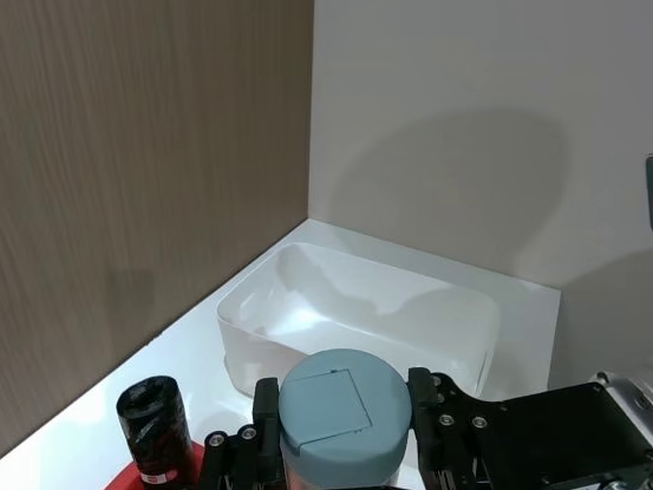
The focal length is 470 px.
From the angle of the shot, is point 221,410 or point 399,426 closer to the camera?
point 399,426

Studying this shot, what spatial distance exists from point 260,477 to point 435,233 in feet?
2.44

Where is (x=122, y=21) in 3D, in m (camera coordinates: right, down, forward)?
(-0.210, -0.229, 0.470)

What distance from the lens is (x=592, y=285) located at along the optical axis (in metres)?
0.77

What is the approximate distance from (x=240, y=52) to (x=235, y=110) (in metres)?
0.08

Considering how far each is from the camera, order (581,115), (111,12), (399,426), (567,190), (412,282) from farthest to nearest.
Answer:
(567,190)
(581,115)
(412,282)
(111,12)
(399,426)

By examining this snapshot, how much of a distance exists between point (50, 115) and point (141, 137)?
11.1 centimetres

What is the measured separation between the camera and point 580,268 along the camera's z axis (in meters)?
0.76

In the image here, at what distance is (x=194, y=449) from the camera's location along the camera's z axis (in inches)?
16.52

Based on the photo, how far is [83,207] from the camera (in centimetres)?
49.1

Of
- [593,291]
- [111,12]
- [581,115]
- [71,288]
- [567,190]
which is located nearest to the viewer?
[111,12]

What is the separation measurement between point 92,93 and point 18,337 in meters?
0.26

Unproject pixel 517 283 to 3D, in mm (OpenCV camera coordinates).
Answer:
(332, 68, 808)

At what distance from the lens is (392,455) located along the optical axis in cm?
16.5

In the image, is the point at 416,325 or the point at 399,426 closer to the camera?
the point at 399,426

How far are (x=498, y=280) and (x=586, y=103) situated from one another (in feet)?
1.04

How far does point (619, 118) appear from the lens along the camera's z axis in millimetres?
644

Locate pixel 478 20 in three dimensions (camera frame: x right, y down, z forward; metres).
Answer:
(0.222, -0.327, 0.669)

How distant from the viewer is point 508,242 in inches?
31.47

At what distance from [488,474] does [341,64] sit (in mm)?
759

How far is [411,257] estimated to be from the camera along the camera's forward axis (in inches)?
34.13

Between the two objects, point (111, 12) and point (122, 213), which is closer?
point (111, 12)

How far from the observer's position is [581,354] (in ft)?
2.72
